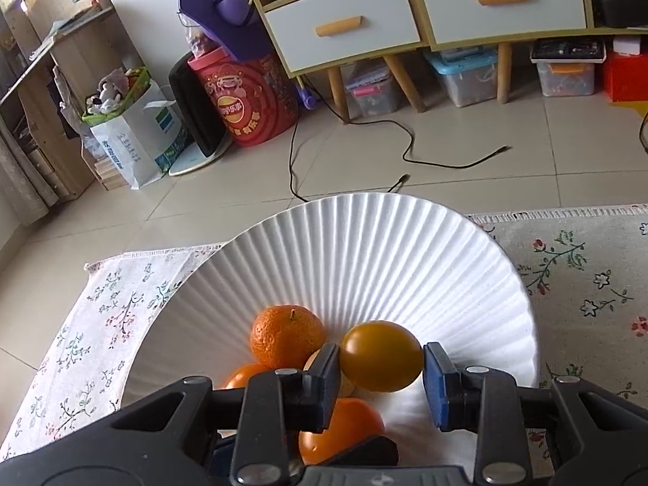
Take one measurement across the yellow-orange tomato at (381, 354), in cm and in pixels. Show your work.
Real size ≈ 2.4 cm
Edges: (381, 321), (381, 391)
Apparent size = 391 - 321 = 70 px
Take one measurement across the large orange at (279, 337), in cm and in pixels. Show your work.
Real size ≈ 3.7 cm
Edges: (249, 337), (325, 337)
Apparent size = 325 - 249 = 76 px
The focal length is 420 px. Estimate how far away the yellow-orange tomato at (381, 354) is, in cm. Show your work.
Depth = focal length × real size / apparent size = 420 × 2.4 / 70 = 14.4 cm
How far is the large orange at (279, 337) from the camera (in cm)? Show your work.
Depth = focal length × real size / apparent size = 420 × 3.7 / 76 = 20.4 cm
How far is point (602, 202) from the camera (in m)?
0.68
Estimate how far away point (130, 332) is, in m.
0.29
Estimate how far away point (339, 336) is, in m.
0.21
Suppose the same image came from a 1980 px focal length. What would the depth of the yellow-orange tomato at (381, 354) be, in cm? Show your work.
Depth = focal length × real size / apparent size = 1980 × 2.4 / 70 = 67.9 cm
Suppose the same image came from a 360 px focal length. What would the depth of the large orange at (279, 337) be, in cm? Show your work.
Depth = focal length × real size / apparent size = 360 × 3.7 / 76 = 17.5 cm
